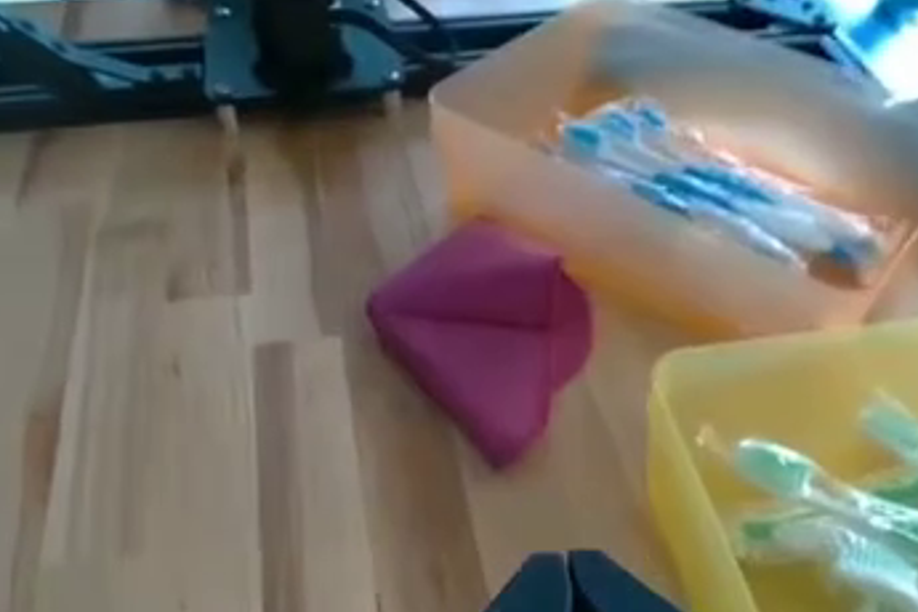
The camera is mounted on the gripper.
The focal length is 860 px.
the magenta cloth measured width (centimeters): 9.1
